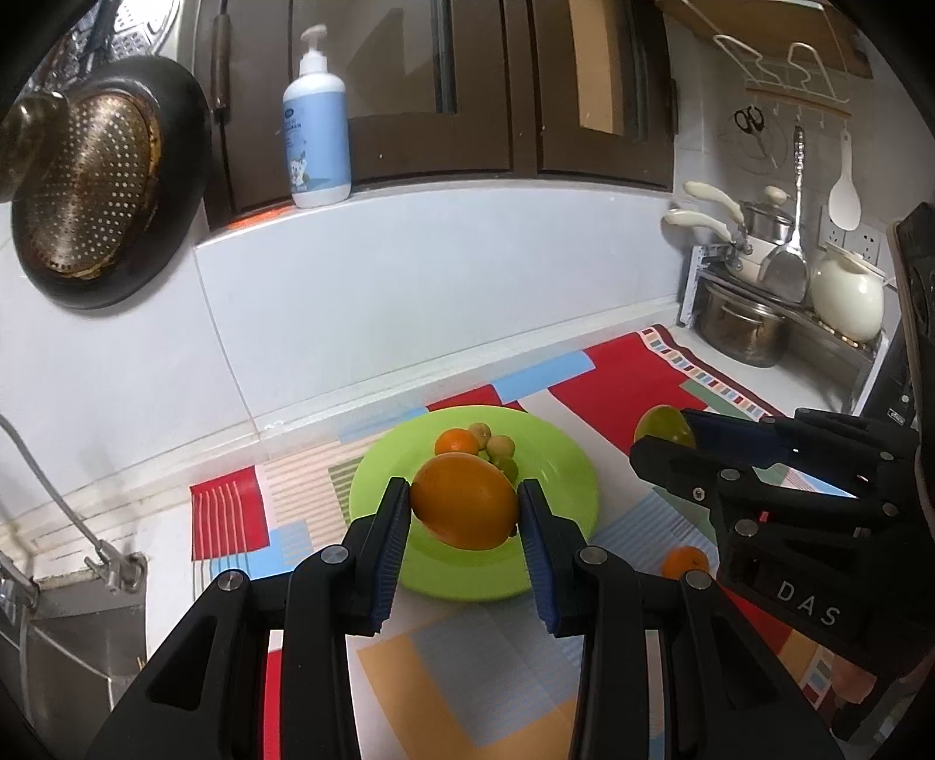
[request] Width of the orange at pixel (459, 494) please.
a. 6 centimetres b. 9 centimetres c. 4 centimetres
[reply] c
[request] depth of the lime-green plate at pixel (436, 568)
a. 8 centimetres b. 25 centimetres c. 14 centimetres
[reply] b
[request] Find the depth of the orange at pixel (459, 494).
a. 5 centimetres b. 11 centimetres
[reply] b
